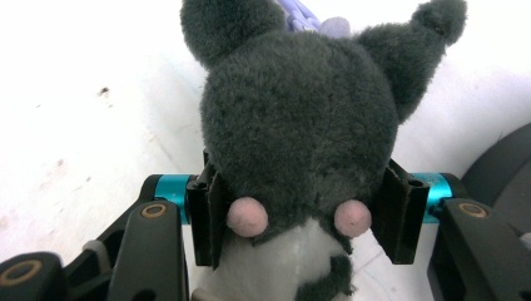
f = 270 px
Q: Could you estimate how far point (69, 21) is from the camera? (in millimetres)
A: Its depth is about 160 mm.
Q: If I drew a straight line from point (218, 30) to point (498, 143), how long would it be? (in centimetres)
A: I'd say 13.9 cm.
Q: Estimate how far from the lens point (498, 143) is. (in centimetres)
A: The depth is 12.7 cm.
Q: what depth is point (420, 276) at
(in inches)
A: 5.3 in.
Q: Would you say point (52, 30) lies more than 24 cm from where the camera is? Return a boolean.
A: false
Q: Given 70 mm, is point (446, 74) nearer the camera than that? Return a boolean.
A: false
